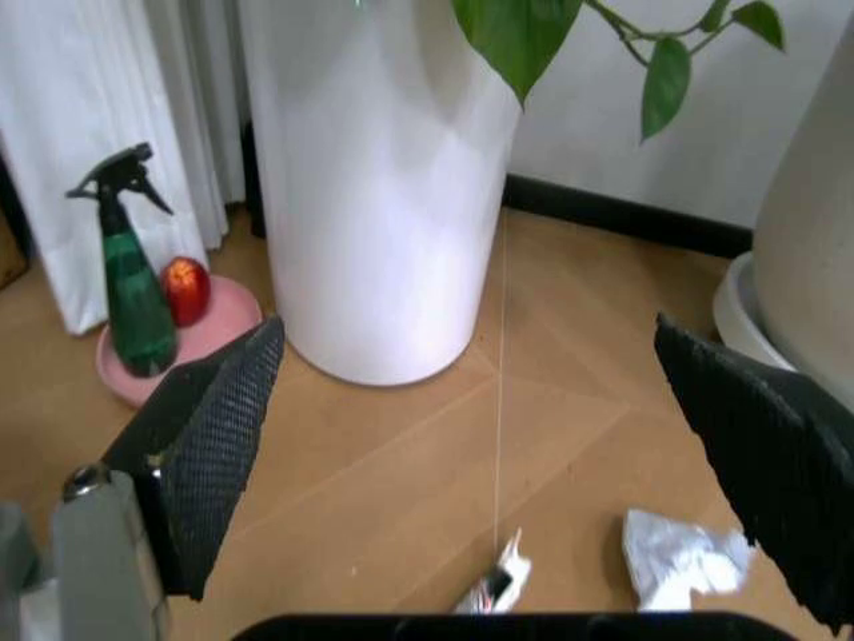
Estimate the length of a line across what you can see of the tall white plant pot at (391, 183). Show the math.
Real span ≈ 32.8 cm
Edges: (264, 199), (505, 170)
Span in pixels = √((505 - 264)² + (199 - 170)²) = 243 px
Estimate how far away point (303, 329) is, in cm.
62.8
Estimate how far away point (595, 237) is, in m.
1.008
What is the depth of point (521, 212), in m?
1.034
